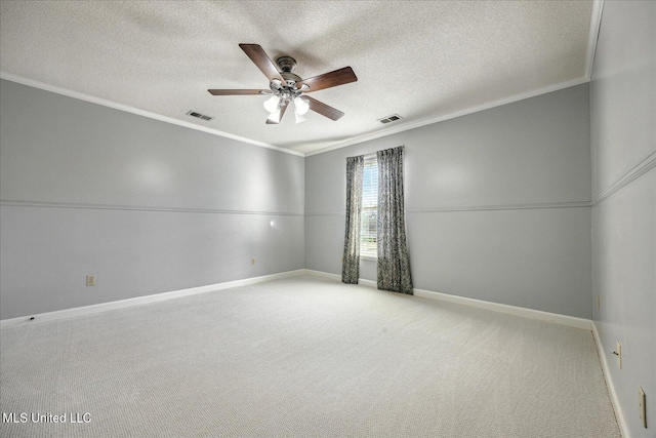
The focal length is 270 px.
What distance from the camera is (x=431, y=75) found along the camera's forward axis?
2826 millimetres

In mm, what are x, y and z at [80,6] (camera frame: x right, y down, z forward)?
(-1764, -1512, 1946)

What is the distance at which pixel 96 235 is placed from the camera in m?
3.40

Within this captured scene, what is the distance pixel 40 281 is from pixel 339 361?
3.41 meters

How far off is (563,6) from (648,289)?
2032 mm

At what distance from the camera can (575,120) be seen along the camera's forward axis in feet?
9.54

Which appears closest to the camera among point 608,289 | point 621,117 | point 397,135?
point 621,117

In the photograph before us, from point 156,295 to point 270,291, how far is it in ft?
5.16

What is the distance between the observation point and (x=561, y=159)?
299 centimetres

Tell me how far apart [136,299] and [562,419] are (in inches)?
173

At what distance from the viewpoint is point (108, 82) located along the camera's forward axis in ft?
9.87

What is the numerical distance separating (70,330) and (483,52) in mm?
4793

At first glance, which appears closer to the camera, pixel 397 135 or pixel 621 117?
pixel 621 117

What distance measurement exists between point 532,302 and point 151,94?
5.10m

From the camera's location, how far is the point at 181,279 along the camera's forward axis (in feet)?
13.5

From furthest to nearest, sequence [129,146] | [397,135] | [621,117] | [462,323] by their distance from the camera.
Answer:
[397,135]
[129,146]
[462,323]
[621,117]

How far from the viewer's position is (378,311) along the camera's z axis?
3391 mm

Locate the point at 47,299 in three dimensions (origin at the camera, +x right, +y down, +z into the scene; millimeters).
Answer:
(-3133, 894, 3053)

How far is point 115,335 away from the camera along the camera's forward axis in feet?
8.71

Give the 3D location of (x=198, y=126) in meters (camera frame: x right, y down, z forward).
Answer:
(-2.05, -1.46, 4.32)

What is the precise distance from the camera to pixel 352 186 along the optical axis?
4.99 m

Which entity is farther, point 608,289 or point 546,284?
point 546,284

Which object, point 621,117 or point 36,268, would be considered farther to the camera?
point 36,268
